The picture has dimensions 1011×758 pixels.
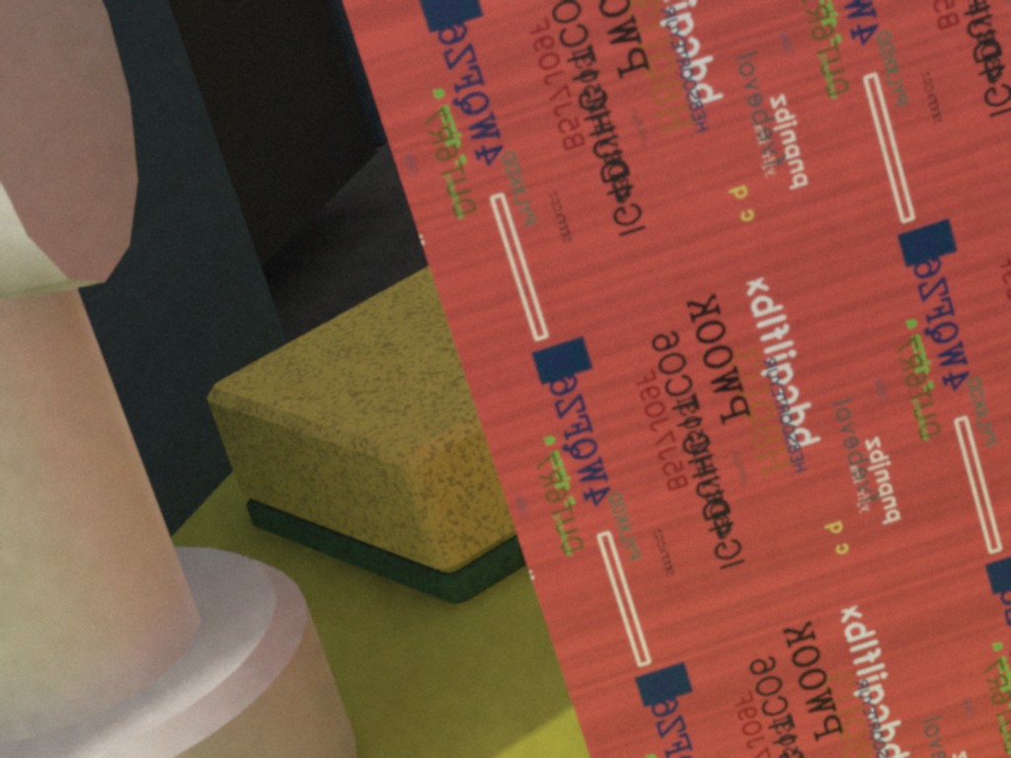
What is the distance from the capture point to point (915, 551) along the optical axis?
48.4 centimetres

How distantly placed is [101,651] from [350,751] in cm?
5.1

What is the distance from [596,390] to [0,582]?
104 mm

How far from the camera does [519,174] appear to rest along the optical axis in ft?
1.494

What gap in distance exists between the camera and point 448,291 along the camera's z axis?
46.0 centimetres

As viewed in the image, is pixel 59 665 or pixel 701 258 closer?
pixel 701 258

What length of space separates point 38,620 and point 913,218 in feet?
0.494

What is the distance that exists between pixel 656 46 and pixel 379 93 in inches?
1.50

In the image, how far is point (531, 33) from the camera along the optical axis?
0.448 m

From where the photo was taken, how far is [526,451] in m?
0.471

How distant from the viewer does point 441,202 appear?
0.456 meters

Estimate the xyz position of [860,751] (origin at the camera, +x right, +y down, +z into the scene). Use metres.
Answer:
(0.053, 0.055, 0.495)

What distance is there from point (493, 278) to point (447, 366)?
15.9 centimetres

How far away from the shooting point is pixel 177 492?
2.188 ft

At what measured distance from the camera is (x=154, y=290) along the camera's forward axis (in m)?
0.665

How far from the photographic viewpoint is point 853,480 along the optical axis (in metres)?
0.478

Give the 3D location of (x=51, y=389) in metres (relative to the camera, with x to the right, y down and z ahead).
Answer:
(-0.069, 0.002, 0.508)

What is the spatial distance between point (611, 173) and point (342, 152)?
32.8cm

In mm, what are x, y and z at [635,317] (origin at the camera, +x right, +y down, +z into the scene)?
(18, -9, 465)
